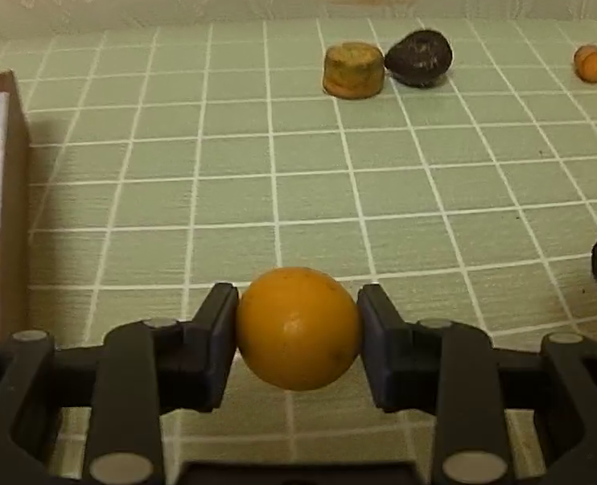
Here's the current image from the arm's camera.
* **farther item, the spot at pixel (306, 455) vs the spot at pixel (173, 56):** spot at pixel (173, 56)
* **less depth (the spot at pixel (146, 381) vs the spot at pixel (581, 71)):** spot at pixel (146, 381)
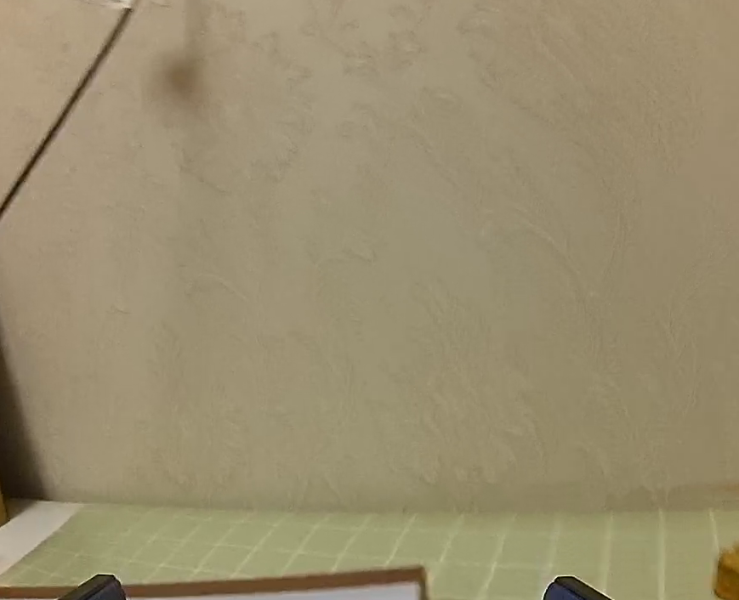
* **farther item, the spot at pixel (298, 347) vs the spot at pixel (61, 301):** spot at pixel (61, 301)
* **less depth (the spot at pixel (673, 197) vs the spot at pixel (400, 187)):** spot at pixel (673, 197)
